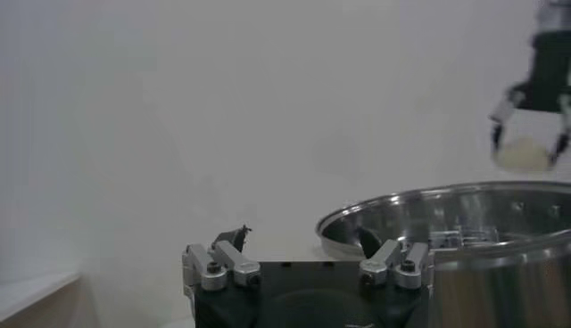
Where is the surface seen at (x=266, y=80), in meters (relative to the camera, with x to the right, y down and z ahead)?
(-0.044, -0.180, 0.625)

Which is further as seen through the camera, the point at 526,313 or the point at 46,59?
the point at 46,59

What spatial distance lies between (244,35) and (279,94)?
143 mm

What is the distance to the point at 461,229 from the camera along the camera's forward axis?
43.2cm

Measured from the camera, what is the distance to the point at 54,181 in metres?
0.620

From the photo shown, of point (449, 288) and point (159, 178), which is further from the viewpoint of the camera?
point (159, 178)

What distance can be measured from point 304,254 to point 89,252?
47.3cm

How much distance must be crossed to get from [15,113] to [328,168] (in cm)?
66.6

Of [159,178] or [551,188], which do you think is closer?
[551,188]

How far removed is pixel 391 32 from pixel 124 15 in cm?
56.0

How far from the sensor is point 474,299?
8.42 inches

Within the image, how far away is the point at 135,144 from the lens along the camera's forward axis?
2.044 ft

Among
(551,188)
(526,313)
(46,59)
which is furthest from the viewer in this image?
(46,59)

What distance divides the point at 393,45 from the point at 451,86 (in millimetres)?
153

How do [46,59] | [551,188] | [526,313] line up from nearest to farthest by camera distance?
[526,313], [551,188], [46,59]

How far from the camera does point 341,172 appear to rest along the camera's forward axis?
645 millimetres

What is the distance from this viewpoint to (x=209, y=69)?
61.8 centimetres

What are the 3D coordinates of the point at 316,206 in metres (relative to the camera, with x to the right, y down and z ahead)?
(0.065, 0.091, 0.650)

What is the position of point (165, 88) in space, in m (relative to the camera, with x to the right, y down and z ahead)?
(-0.256, -0.161, 0.616)

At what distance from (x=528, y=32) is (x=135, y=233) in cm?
96.2

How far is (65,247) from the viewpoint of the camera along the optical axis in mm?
633

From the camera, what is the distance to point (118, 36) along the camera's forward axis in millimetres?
602

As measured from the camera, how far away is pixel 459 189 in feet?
1.436
